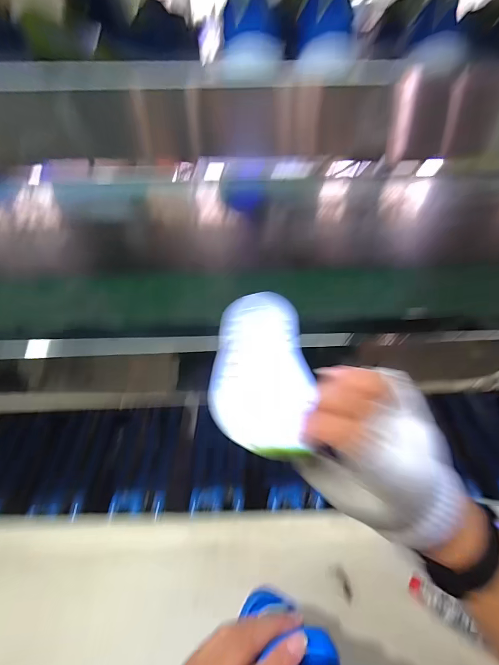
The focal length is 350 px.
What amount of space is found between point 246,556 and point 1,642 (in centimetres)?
31.5

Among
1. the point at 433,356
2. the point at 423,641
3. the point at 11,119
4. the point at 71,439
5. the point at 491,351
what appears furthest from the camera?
the point at 71,439

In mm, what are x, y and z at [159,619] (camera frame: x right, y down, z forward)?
(-113, 363, 443)

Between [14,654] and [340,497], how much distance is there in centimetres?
47.1

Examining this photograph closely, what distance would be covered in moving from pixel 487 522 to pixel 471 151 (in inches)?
19.99

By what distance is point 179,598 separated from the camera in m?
0.454

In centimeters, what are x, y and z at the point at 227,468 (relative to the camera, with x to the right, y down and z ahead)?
(-4.2, 25.2, 65.2)

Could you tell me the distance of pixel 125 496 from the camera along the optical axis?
62.8 cm

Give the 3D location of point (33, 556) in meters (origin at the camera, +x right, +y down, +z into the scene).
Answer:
(-0.308, 0.320, 0.501)

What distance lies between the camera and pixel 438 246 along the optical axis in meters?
0.607

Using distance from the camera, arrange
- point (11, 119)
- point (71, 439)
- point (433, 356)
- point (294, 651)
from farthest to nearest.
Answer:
1. point (71, 439)
2. point (433, 356)
3. point (11, 119)
4. point (294, 651)

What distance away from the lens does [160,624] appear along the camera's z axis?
0.440 metres

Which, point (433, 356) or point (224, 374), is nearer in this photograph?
point (224, 374)

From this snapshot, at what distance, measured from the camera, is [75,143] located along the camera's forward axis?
35.8cm

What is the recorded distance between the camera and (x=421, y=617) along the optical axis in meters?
0.421

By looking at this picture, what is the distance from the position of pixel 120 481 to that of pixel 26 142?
54.9 cm

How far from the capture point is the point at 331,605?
0.448 m

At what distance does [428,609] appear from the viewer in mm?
424

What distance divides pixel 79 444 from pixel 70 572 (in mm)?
248

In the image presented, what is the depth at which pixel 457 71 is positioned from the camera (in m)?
0.436

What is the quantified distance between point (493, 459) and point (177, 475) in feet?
2.064

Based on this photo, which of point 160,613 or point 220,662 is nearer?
point 220,662

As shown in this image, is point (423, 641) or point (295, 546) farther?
point (295, 546)
